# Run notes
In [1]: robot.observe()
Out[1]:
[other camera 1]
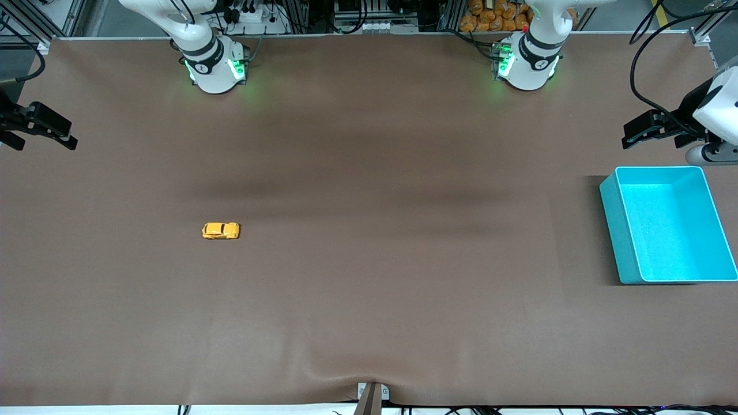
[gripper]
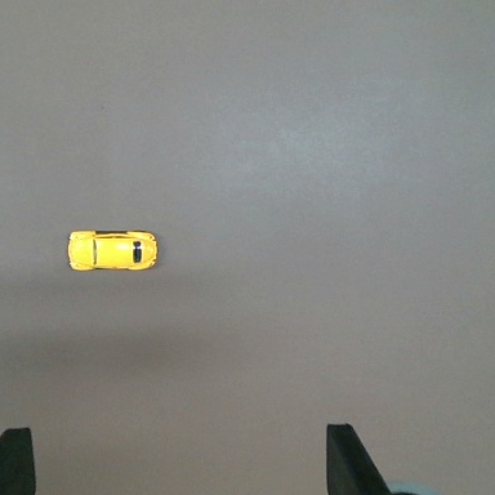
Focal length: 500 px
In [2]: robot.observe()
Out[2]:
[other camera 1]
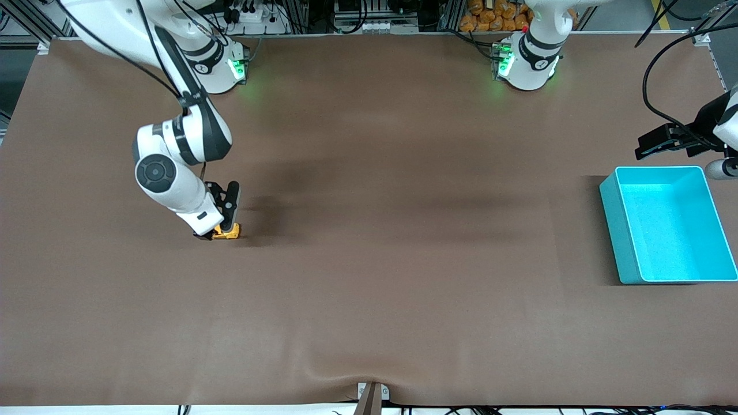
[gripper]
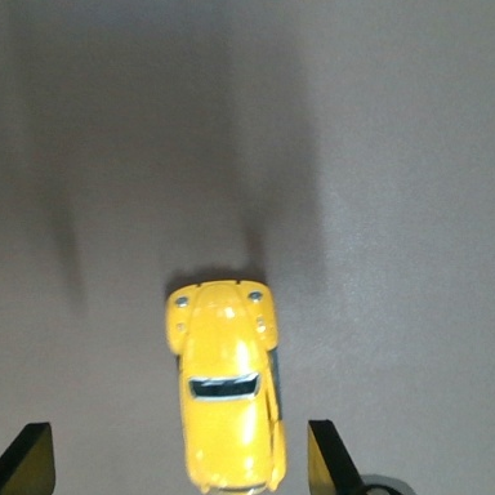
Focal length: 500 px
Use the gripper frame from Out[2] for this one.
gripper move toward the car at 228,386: right 0.016 metres / up 0.008 metres / forward 0.021 metres
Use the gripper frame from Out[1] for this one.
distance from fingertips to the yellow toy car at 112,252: 0.430 metres
